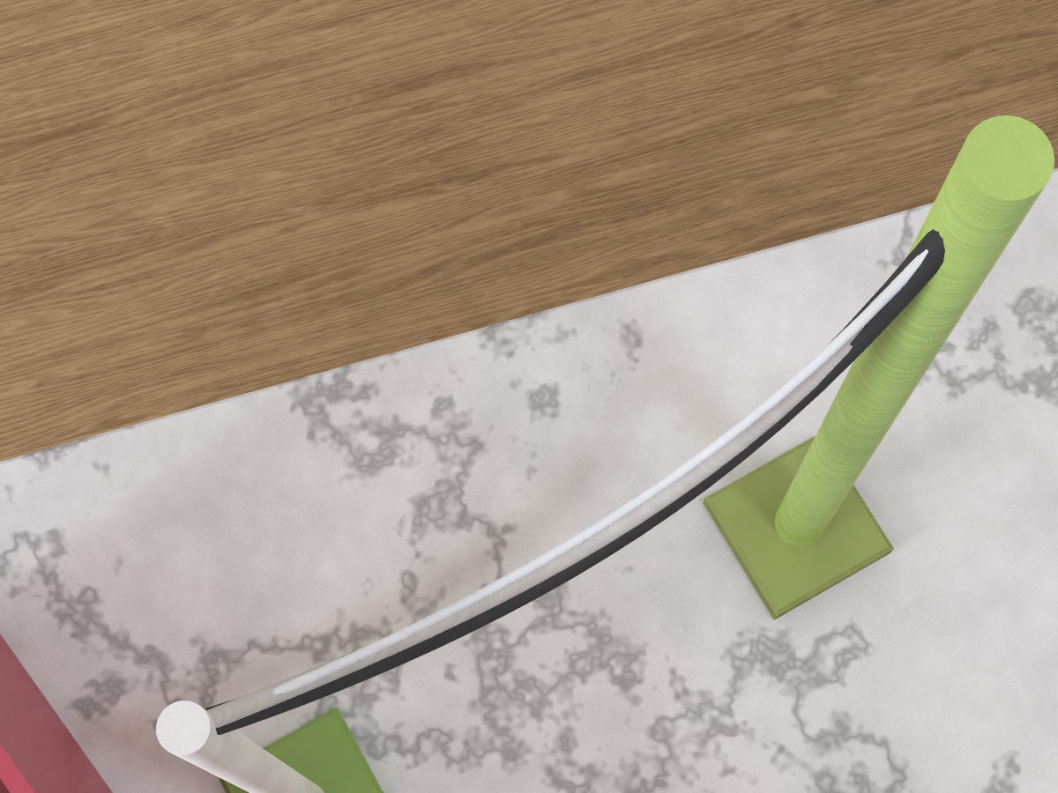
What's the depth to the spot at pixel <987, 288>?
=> Approximately 92.7 cm
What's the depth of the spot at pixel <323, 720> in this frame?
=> Approximately 86.2 cm
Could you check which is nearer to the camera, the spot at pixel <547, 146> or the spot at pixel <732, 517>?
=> The spot at pixel <732, 517>
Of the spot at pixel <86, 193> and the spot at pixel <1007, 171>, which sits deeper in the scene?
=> The spot at pixel <86, 193>
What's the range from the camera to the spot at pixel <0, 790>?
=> Approximately 86.7 cm
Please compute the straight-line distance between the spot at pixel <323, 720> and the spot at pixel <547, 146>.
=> Approximately 102.8 cm
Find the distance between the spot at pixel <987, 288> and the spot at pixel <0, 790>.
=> Approximately 50.5 cm
